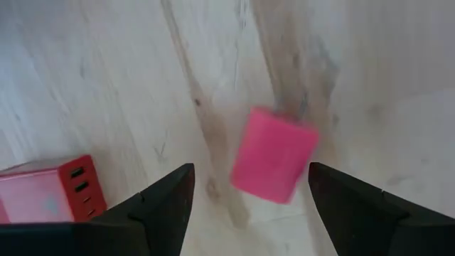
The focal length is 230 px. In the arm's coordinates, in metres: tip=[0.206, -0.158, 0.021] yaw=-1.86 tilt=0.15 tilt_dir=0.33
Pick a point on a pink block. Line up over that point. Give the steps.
Pink block: pixel (272, 153)
Going straight down, the gripper lands at: (250, 161)
Error right in the image ≈ 0.011 m
Error up in the image ≈ 0.004 m
Image right, in the arm's axes = (cos(yaw), sin(yaw)) = (cos(-1.86), sin(-1.86)) = (-0.285, -0.958)
Image up, in the arm's axes = (-sin(yaw), cos(yaw)) = (0.958, -0.285)
Move = error right · image right + error up · image up = 0.011 · (-0.285, -0.958) + 0.004 · (0.958, -0.285) = (0.001, -0.012) m
New position = tip + move = (0.206, -0.158) + (0.001, -0.012) = (0.207, -0.170) m
Distance to move = √(0.001² + (-0.012)²) = 0.012 m
Lined up already (within 0.02 m)? 0.012 < 0.02, so yes
